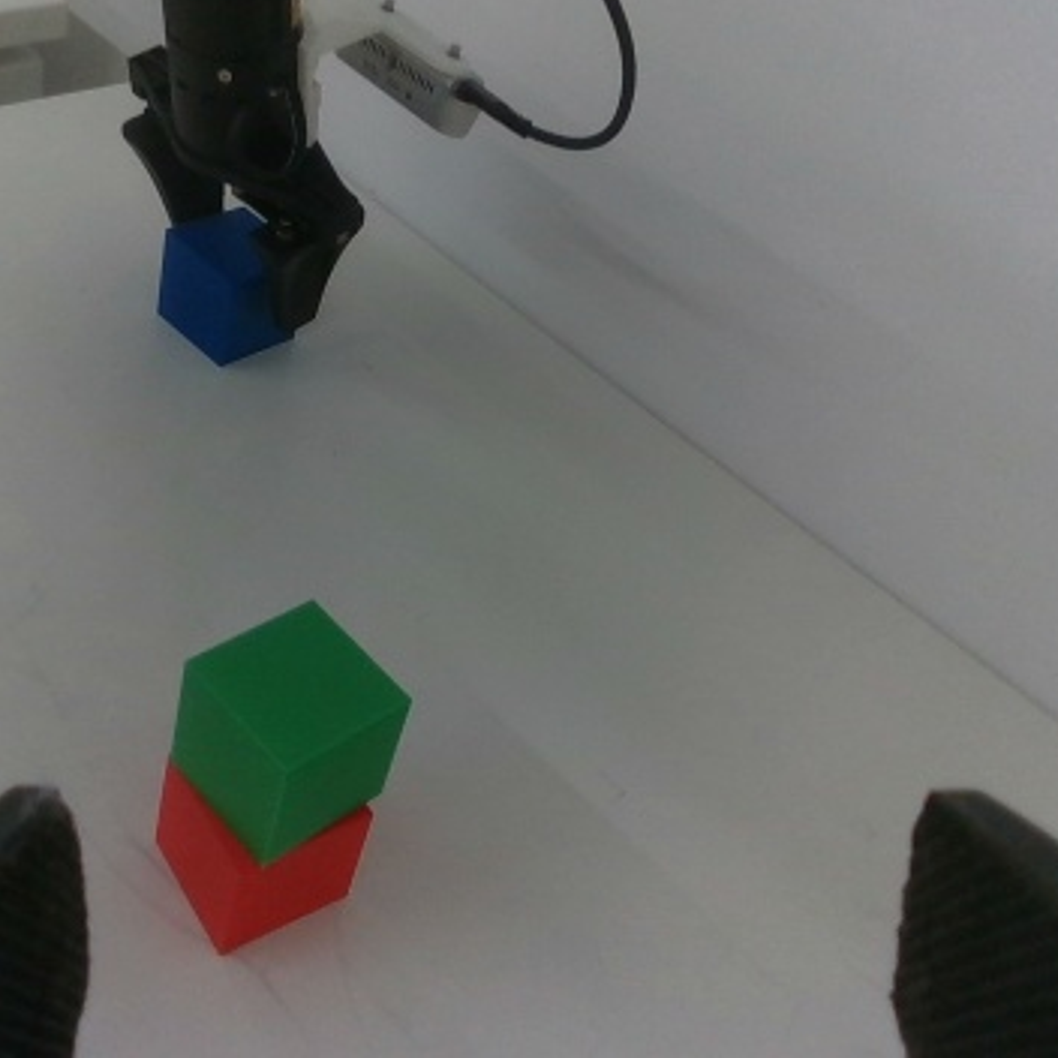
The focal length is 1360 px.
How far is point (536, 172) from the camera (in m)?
0.750
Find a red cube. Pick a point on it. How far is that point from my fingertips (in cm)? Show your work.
Where the fingertips would meet: pixel (506, 876), depth ≈ 11.9 cm
Red cube: pixel (256, 873), depth ≈ 43.5 cm
Ahead = object depth - fingertip depth = 43.5 - 11.9 = 31.6 cm
Right of the fingertips ≈ -6.2 cm
Down from the fingertips ≈ 8.3 cm
Distance = sqrt(ahead^2 + right^2 + down^2) = sqrt(31.6^2 + (-6.2)^2 + 8.3^2) = 33.3 cm
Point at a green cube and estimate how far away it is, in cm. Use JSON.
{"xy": [296, 713], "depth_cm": 40.4}
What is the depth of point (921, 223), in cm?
60.1
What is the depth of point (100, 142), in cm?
78.7
